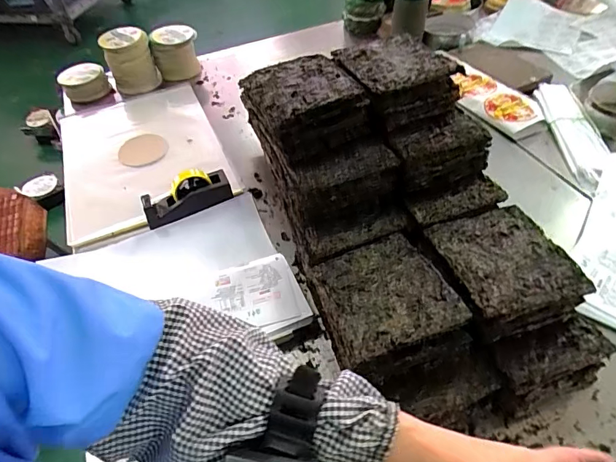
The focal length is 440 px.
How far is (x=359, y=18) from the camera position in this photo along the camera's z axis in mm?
1481

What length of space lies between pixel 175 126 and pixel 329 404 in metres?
1.064

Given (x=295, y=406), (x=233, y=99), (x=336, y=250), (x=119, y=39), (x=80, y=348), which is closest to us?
(x=80, y=348)

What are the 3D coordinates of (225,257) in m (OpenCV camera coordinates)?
(-0.181, 0.058, 0.942)

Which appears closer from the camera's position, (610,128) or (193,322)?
(193,322)

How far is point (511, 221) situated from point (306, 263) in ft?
1.142

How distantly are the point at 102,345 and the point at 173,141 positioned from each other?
1019 mm

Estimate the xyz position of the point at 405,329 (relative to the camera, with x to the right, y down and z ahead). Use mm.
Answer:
(134, 138, 622)

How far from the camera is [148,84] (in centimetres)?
139.1

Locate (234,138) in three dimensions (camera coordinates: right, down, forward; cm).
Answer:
(-22.0, -27.6, 130.1)

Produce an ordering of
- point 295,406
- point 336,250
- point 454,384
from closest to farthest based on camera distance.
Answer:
point 295,406
point 454,384
point 336,250

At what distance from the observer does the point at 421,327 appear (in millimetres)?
621

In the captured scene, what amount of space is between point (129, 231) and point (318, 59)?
0.568 meters

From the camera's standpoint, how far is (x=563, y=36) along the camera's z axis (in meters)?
1.434

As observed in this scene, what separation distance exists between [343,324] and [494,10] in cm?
142.0

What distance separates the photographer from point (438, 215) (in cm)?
77.1

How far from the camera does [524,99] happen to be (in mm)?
1194

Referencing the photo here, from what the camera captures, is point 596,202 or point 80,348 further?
point 596,202

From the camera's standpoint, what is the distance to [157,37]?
133.3 cm

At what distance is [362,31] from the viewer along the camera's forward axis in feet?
5.024

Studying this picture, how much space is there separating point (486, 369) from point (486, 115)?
2.377 feet

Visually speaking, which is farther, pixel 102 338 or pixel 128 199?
pixel 128 199

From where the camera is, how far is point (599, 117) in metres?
1.100
